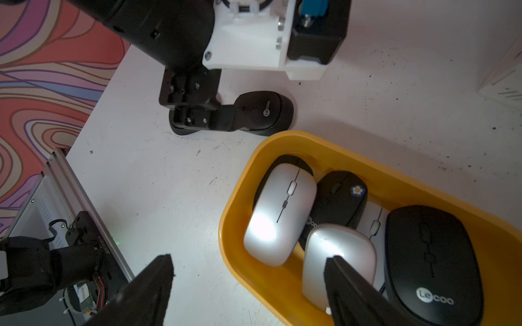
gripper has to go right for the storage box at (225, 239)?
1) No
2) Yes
1
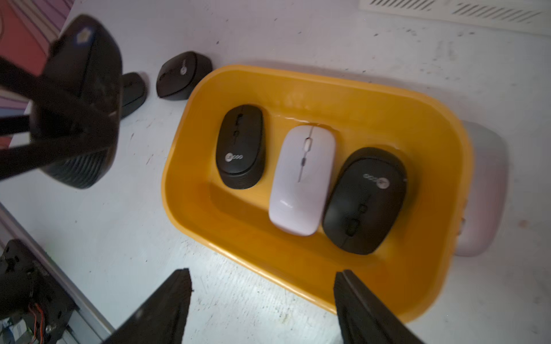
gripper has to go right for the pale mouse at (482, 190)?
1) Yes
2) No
1
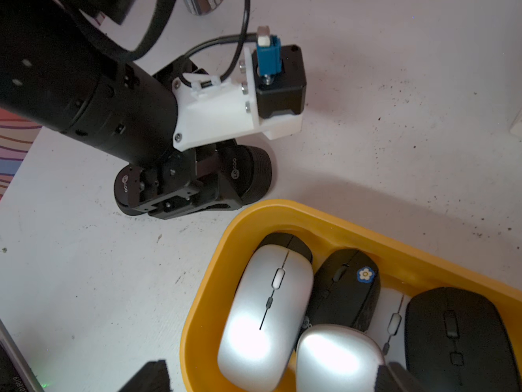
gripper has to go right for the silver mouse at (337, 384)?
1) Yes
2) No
1
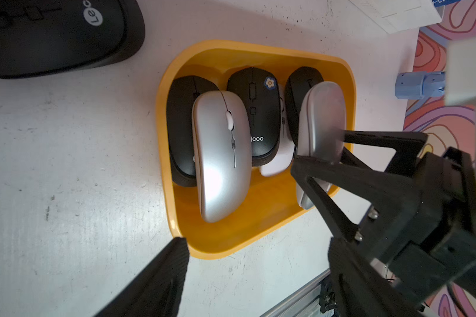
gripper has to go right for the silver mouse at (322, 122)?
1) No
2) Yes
2
